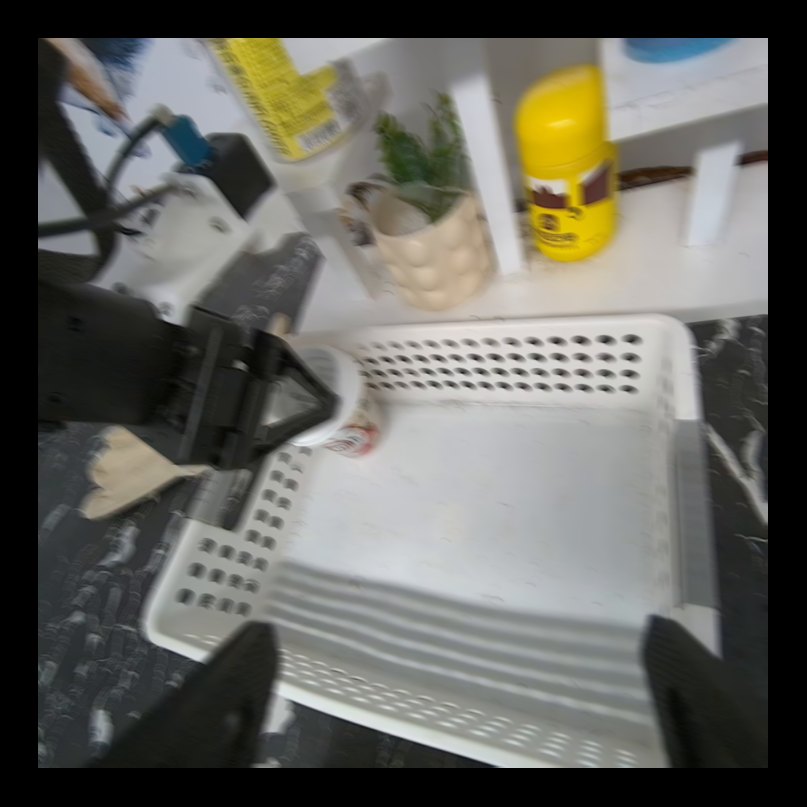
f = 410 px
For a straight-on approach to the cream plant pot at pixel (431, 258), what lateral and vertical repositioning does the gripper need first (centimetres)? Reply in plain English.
Just 2.8 centimetres left and 4.0 centimetres up.
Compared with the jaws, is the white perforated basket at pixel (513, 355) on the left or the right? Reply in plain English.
Right for the white perforated basket at pixel (513, 355).
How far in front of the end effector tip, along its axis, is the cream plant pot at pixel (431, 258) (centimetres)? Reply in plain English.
The cream plant pot at pixel (431, 258): 29.0 centimetres.
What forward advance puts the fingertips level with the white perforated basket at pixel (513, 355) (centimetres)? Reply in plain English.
Estimated 21.4 centimetres.
